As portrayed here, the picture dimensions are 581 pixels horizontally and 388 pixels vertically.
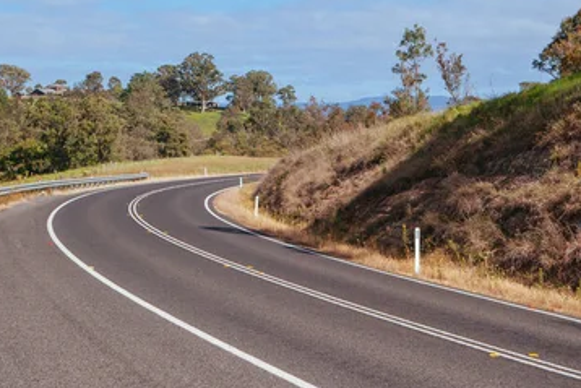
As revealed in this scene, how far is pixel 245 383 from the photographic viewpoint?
734 cm

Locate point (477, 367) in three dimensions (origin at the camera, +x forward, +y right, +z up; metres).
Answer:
(8.13, 2.05, -1.89)

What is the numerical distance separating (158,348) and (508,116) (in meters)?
17.5

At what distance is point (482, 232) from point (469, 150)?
18.6ft

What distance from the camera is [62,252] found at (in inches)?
697

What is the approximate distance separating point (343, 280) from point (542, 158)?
7.29m

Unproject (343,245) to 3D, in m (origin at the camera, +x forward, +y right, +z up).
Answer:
(21.01, 1.50, -1.46)

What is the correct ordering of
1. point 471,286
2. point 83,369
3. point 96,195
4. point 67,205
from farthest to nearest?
point 96,195 > point 67,205 > point 471,286 > point 83,369

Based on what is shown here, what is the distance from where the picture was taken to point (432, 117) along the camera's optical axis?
101 feet

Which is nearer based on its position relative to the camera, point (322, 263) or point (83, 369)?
point (83, 369)

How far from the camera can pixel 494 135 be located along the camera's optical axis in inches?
872

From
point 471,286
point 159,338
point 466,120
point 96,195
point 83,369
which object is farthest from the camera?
point 96,195

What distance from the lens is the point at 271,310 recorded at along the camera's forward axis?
36.8 ft

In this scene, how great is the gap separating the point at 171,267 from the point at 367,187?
38.4 ft

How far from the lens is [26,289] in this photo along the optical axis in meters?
12.5

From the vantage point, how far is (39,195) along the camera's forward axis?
39.6 metres

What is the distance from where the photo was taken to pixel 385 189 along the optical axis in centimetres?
2469

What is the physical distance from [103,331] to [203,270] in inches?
233

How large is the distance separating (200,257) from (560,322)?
29.1ft

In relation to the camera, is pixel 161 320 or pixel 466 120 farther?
pixel 466 120

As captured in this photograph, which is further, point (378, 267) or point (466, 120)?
point (466, 120)

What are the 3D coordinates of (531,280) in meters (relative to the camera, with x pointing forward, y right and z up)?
(14.96, 4.88, -1.73)

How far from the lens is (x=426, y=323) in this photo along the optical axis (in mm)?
10600
